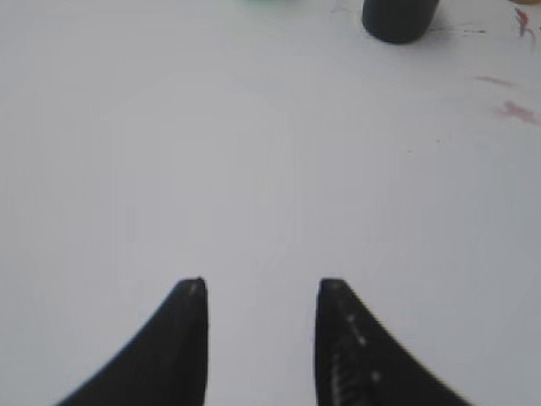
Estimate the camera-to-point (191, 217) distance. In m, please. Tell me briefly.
Close to 0.341 metres.
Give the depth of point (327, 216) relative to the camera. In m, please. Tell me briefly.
0.350 metres or so.
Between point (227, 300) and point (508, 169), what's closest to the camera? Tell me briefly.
That's point (227, 300).
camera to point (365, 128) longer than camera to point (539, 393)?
Yes.
